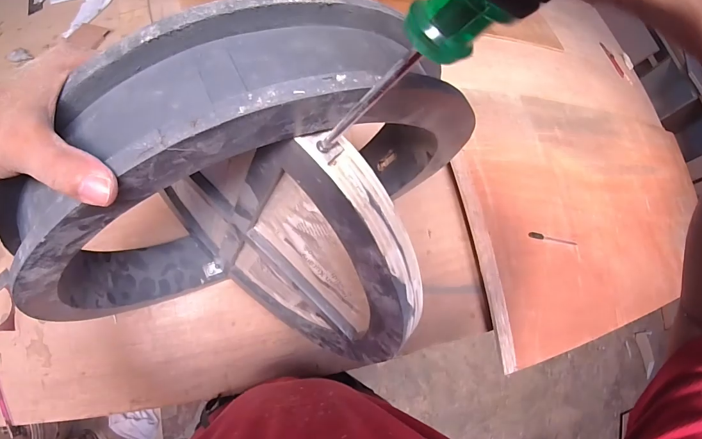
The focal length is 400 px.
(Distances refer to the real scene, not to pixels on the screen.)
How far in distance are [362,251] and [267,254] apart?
0.16 meters

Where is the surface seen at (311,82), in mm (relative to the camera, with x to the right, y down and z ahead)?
(-18, -68, 188)

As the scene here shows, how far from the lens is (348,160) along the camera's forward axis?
0.797 feet

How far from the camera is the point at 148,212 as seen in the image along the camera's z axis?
0.63 m

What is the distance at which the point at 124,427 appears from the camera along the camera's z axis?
1.09m

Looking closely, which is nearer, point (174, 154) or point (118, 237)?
point (174, 154)

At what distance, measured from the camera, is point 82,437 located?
1.05m

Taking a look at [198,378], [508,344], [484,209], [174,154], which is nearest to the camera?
[174,154]

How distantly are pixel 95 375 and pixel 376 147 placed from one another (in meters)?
0.56

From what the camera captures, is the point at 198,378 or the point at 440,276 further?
the point at 440,276

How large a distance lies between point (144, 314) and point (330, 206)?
47.5 centimetres

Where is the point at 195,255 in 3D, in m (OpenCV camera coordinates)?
(-0.239, 0.052, 0.573)

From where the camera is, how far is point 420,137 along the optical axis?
444 mm

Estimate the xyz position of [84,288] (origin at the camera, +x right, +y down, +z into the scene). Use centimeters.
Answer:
(-30.3, 7.0, 37.0)

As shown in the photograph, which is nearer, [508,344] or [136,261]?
[136,261]

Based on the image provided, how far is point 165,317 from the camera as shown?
1.878ft

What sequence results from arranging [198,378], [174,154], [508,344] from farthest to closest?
[508,344]
[198,378]
[174,154]

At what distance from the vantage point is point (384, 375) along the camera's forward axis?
143.5 cm

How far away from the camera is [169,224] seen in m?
0.67

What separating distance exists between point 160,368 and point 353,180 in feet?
1.62

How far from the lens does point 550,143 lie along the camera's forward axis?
88.1 cm

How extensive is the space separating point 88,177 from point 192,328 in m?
0.49

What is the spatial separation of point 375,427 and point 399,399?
1265 millimetres
